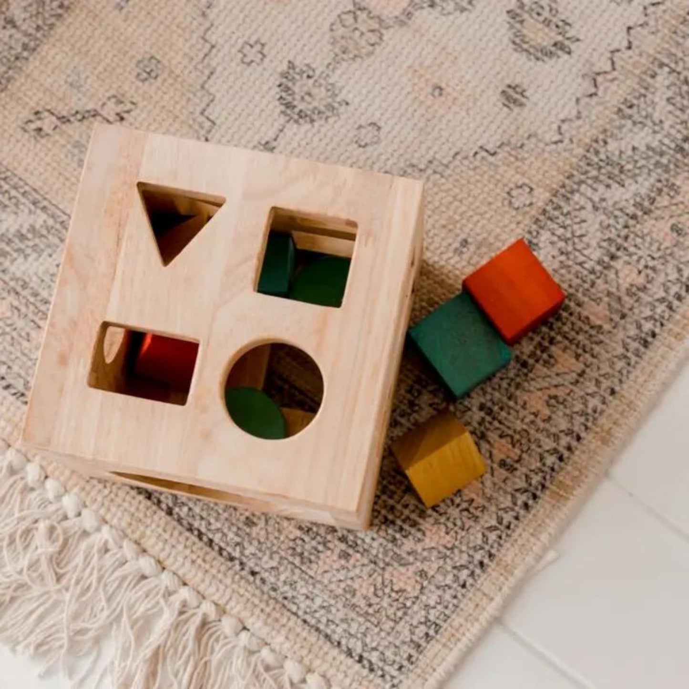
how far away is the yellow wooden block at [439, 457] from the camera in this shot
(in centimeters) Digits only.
71.0

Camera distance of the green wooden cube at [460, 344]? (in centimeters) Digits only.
71.5

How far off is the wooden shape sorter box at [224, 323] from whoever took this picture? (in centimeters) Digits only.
63.0

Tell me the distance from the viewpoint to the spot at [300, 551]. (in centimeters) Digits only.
73.2

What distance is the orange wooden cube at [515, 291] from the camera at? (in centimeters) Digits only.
70.9

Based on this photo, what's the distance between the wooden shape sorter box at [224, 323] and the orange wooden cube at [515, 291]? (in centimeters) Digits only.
15.0

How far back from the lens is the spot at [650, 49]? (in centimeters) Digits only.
76.4

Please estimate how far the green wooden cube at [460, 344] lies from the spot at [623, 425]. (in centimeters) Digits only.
8.8

